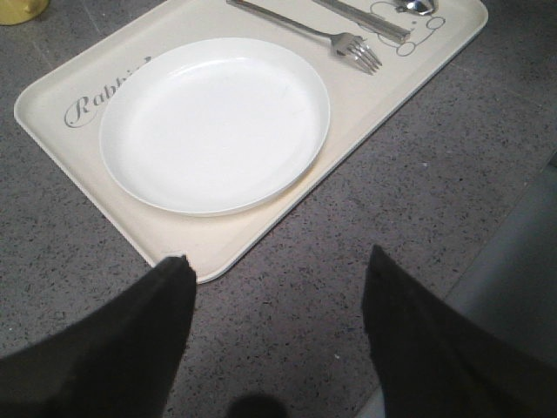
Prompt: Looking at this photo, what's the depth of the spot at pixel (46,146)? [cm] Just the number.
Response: 35.8

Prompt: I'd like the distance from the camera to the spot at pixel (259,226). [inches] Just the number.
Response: 12.0

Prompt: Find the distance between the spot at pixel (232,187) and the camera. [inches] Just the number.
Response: 12.7

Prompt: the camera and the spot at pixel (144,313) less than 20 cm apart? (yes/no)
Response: Yes.

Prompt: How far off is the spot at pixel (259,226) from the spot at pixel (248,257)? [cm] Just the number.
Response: 2.3

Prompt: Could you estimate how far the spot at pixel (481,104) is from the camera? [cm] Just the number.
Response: 35.1

